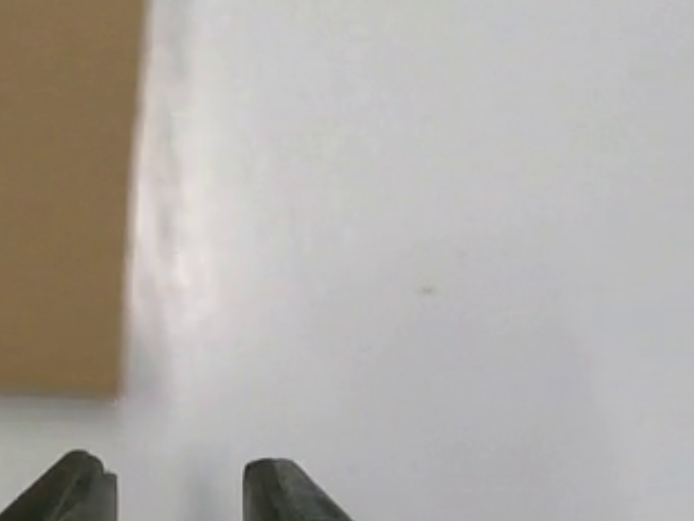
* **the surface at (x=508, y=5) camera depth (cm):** 25.8
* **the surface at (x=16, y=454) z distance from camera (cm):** 21.0
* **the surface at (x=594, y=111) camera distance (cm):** 26.3
